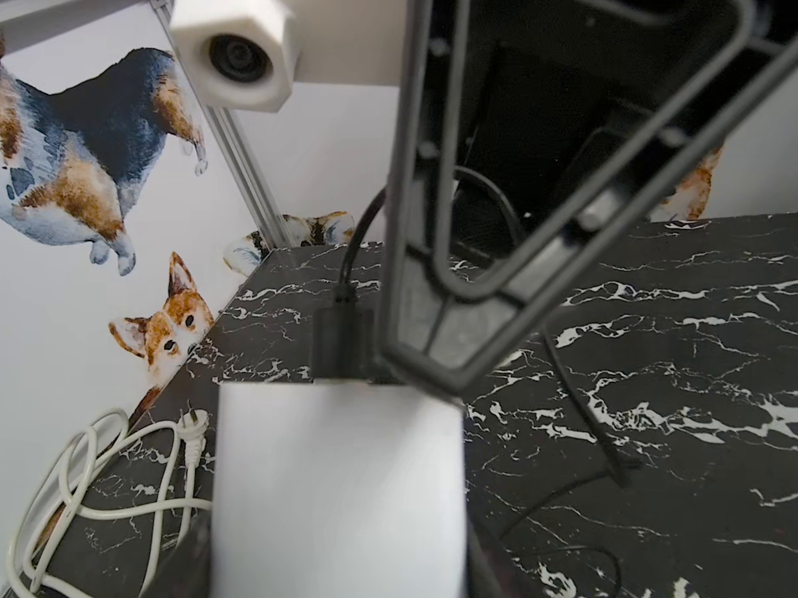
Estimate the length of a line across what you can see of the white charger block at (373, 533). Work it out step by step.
True size: about 4.3 cm
Edges: (213, 533), (465, 533)
Size in pixels = 465 - 213 = 252 px
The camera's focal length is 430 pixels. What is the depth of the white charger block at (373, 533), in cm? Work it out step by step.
Distance from the camera = focal length * true size / size in pixels = 430 * 4.3 / 252 = 7.3 cm
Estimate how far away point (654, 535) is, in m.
0.277
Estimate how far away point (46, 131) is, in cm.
48.9
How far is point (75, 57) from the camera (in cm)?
51.7
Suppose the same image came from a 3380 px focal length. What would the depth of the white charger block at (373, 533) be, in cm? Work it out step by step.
Distance from the camera = focal length * true size / size in pixels = 3380 * 4.3 / 252 = 57.7 cm
